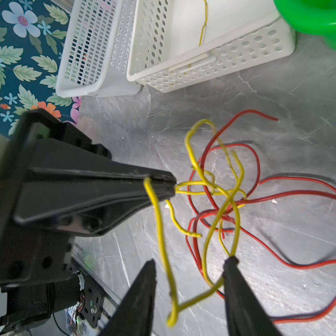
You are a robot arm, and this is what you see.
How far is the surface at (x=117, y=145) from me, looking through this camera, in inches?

It's roughly 19 inches from the lens.

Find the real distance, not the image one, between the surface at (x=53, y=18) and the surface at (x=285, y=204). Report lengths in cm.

Just about 87 centimeters.

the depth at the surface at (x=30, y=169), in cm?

Roughly 12 centimeters from the viewpoint.

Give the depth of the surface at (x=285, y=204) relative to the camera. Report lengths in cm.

It's about 21 centimeters away.

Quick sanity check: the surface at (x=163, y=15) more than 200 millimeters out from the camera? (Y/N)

Y

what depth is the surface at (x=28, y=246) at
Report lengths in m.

Somewhere near 0.11 meters.

